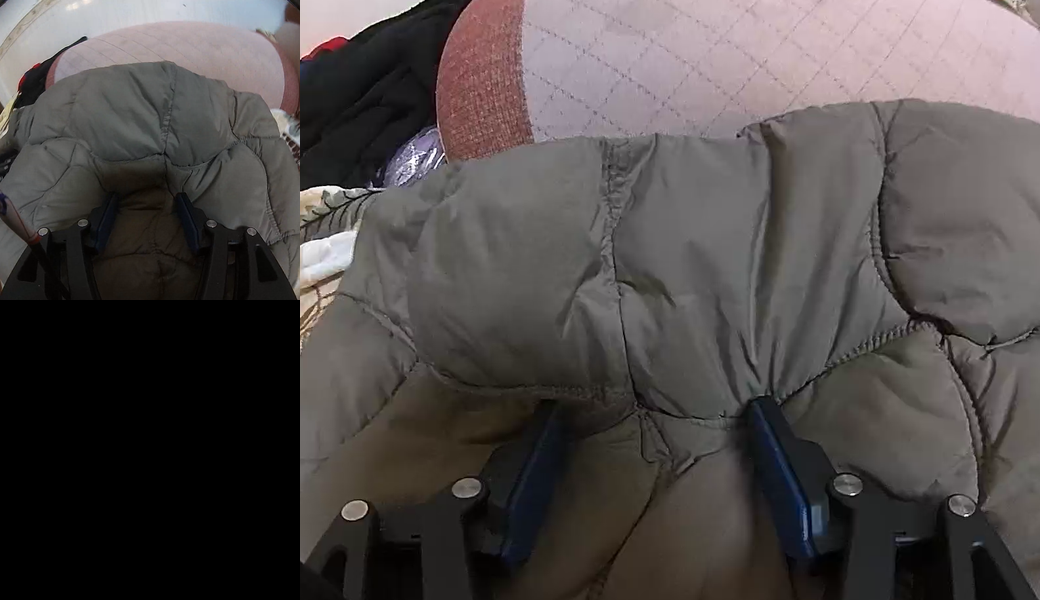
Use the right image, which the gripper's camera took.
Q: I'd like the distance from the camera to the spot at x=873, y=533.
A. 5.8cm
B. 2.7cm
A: A. 5.8cm
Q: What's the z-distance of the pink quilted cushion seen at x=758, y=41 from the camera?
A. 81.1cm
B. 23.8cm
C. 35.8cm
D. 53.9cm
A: B. 23.8cm
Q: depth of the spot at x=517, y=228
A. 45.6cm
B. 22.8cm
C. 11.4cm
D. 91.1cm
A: C. 11.4cm
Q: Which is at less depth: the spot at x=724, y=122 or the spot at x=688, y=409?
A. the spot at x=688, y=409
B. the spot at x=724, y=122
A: A. the spot at x=688, y=409
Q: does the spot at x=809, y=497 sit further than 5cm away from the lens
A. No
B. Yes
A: B. Yes
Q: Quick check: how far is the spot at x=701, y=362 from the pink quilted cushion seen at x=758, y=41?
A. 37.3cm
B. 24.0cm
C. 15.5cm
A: B. 24.0cm
